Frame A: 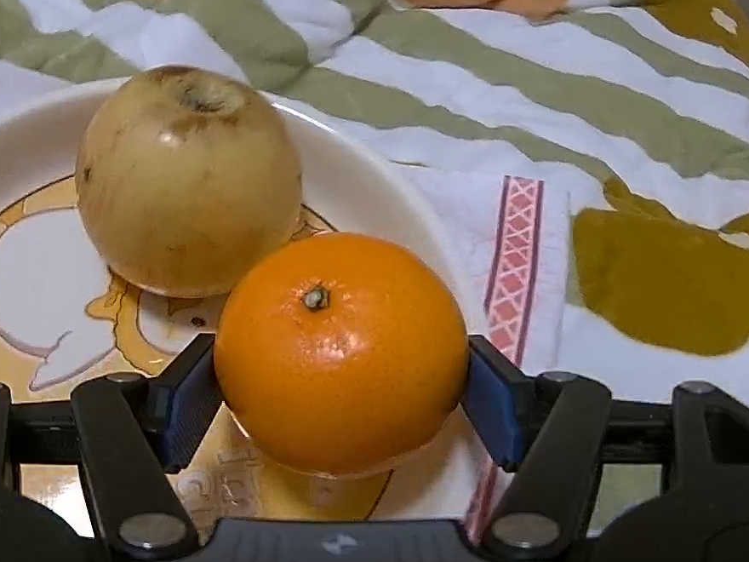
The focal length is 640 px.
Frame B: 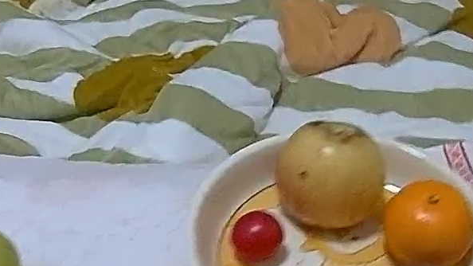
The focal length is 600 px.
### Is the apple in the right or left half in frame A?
Left

